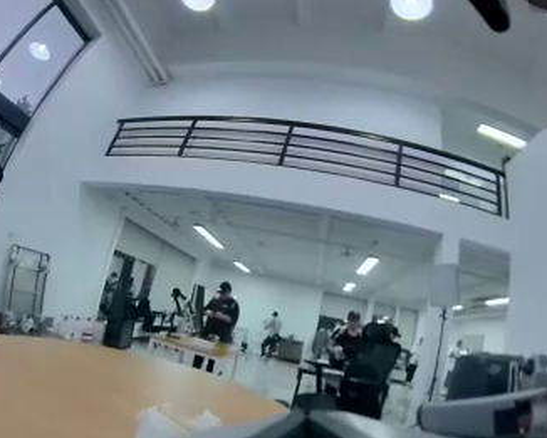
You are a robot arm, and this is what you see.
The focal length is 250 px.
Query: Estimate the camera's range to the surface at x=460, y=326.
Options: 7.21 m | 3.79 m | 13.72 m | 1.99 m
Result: 3.79 m
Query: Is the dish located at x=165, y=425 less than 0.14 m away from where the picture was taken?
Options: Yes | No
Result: No
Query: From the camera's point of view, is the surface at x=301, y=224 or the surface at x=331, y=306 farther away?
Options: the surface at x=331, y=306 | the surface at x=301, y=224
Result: the surface at x=331, y=306
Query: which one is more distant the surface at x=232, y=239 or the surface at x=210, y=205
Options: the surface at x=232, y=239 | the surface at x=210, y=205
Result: the surface at x=232, y=239
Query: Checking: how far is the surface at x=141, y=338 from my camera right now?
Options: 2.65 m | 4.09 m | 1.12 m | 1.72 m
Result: 4.09 m
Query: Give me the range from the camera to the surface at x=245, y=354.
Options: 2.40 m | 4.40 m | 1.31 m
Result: 4.40 m
